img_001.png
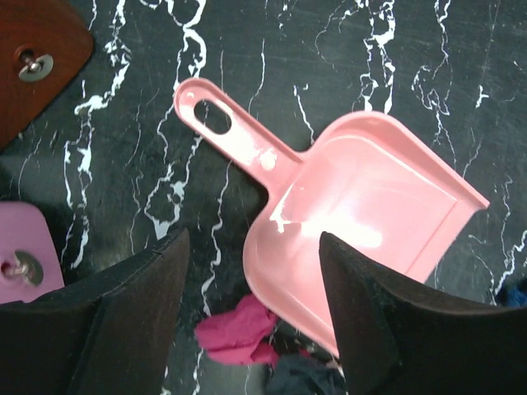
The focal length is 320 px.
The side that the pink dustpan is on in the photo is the right.
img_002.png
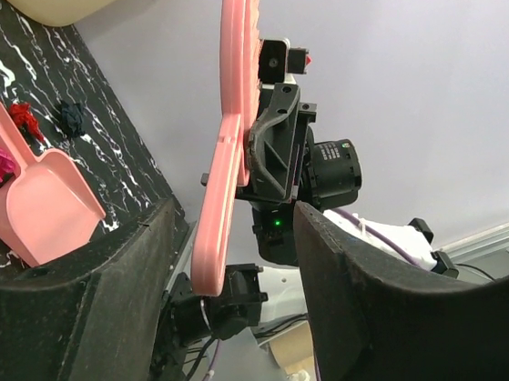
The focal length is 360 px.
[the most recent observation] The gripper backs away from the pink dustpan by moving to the right.
